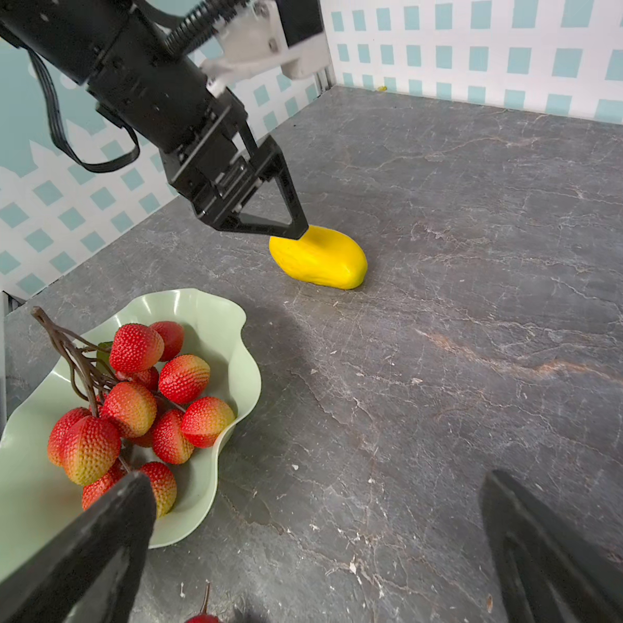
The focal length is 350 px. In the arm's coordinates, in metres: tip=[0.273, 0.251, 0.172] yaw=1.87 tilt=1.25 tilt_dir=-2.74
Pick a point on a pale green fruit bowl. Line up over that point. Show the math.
Pale green fruit bowl: pixel (29, 502)
Spot straight below the gripper: (390, 583)
Offset right in the image: about -0.260 m
Offset up in the image: about 0.050 m
Image right, in the arm's axes = (cos(yaw), sin(yaw)) = (cos(1.87), sin(1.87)) = (-0.295, 0.956)
Image up, in the arm's axes = (-sin(yaw), cos(yaw)) = (-0.956, -0.295)
Move = offset right * image right + offset up * image up = -0.260 * (-0.295, 0.956) + 0.050 * (-0.956, -0.295) = (0.029, -0.263) m
New position = tip + move = (0.273, 0.251) + (0.029, -0.263) = (0.302, -0.012) m
Length of the move = sqrt(0.029^2 + (-0.263)^2) = 0.265 m
Lined up before the move (within 0.02 m)? 0.265 >= 0.02, so no
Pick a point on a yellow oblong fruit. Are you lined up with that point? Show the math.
Yellow oblong fruit: pixel (323, 258)
Spot straight below the gripper: (390, 583)
Offset right in the image: about -0.023 m
Offset up in the image: about 0.228 m
Image right, in the arm's axes = (cos(yaw), sin(yaw)) = (cos(1.87), sin(1.87)) = (-0.295, 0.956)
Image up, in the arm's axes = (-sin(yaw), cos(yaw)) = (-0.956, -0.295)
Move = offset right * image right + offset up * image up = -0.023 * (-0.295, 0.956) + 0.228 * (-0.956, -0.295) = (-0.211, -0.089) m
New position = tip + move = (0.273, 0.251) + (-0.211, -0.089) = (0.062, 0.162) m
Length of the move = sqrt((-0.211)^2 + (-0.089)^2) = 0.229 m
Lined up (within 0.02 m)? 0.229 >= 0.02, so no
